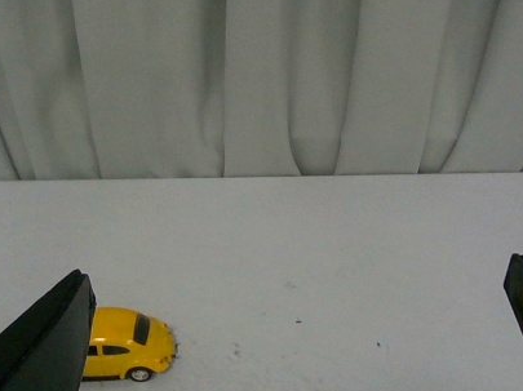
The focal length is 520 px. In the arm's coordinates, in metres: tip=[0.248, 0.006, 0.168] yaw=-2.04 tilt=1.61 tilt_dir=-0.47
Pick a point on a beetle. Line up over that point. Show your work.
Beetle: at (129, 343)
Spot straight below the gripper: below the picture
Gap right in the picture ~ -0.085 m
Gap up in the picture ~ 0.173 m
Picture right, in the arm's axes = (cos(yaw), sin(yaw)) = (cos(-2.04), sin(-2.04)) = (-0.452, -0.892)
Picture up, in the arm's axes = (-sin(yaw), cos(yaw)) = (0.892, -0.452)
Move = gap right * picture right + gap up * picture up = -0.085 * (-0.452, -0.892) + 0.173 * (0.892, -0.452) = (0.193, -0.002) m
New position = tip + move = (0.248, 0.006) + (0.193, -0.002) = (0.441, 0.004) m
Length of the move = sqrt(0.193**2 + (-0.002)**2) = 0.193 m
Lined up before moving (within 0.02 m)? 0.193 >= 0.02, so no
